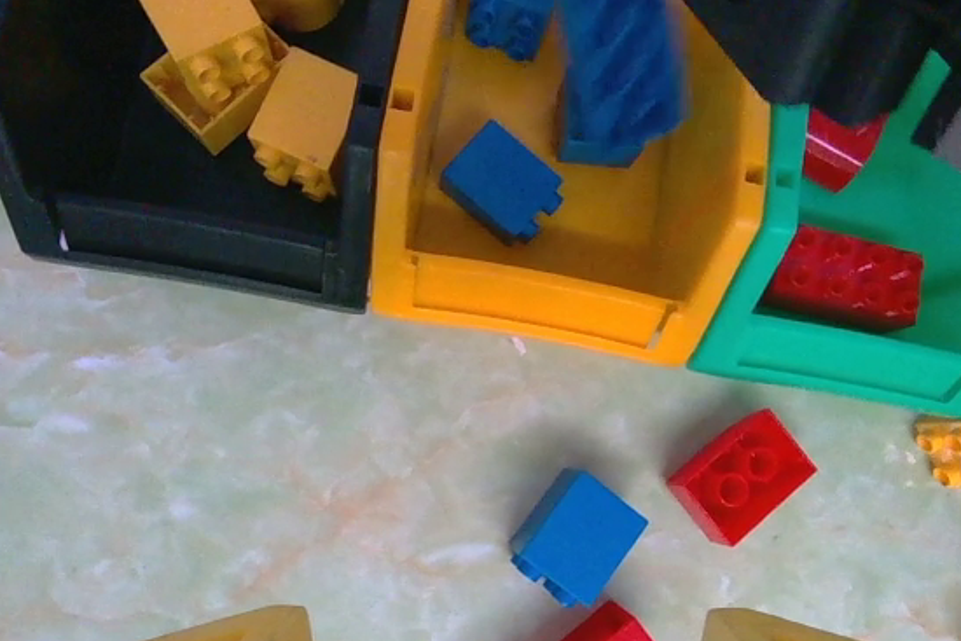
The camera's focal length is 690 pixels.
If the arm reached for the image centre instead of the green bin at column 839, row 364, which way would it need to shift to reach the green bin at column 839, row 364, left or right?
Right
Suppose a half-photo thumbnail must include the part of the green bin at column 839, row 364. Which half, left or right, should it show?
Right
